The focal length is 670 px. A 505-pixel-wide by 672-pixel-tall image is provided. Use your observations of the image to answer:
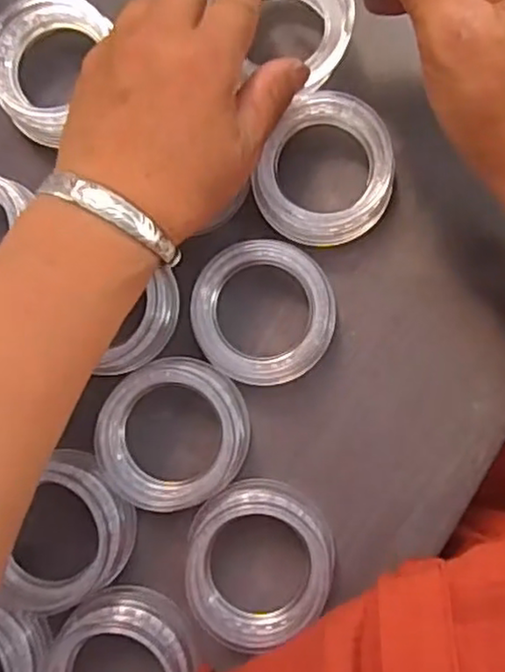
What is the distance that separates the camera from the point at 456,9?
216 mm

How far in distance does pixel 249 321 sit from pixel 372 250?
0.069 metres

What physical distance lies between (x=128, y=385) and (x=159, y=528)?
0.074 m

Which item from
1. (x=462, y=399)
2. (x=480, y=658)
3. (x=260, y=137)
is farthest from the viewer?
(x=462, y=399)

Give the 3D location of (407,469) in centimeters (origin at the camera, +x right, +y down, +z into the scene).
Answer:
(7.3, 6.2, 32.1)

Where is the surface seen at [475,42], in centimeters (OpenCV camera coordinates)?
(7.4, -9.8, 21.5)

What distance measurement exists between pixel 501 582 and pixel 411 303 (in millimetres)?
126

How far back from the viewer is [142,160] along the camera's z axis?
244mm

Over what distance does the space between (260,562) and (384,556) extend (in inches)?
2.27

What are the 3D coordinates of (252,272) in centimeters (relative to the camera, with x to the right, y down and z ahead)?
(0.0, -3.0, 31.5)

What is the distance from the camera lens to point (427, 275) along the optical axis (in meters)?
0.321

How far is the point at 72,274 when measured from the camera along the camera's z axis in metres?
0.237

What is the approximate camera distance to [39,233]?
0.775 ft

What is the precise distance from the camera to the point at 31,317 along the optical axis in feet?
0.762

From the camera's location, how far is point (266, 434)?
1.062 ft

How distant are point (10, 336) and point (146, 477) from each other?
108 mm

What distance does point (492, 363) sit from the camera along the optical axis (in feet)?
1.045

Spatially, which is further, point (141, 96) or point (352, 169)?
point (352, 169)

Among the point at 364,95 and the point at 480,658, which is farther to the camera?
the point at 364,95

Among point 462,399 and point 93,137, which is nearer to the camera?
point 93,137

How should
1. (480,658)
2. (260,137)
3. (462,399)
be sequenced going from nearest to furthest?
(480,658), (260,137), (462,399)

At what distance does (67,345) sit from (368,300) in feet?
0.486

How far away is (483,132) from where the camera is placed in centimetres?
23.1
